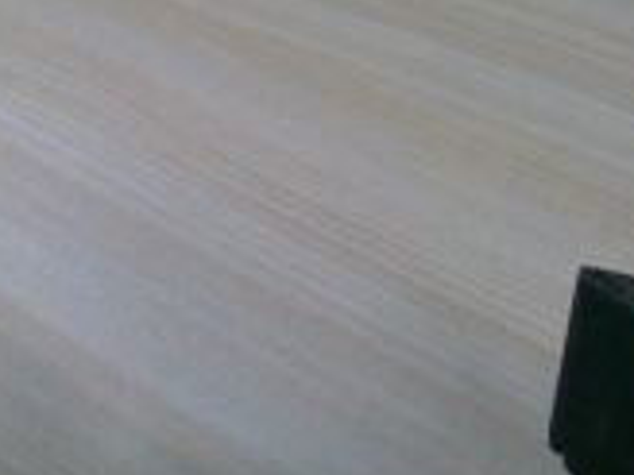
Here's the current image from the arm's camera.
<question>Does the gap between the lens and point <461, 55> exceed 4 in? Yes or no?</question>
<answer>yes</answer>
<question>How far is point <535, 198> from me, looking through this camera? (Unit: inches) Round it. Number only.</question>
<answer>7</answer>
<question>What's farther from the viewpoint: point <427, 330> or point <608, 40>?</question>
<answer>point <608, 40></answer>
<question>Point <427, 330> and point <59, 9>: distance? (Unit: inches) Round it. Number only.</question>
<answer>4</answer>
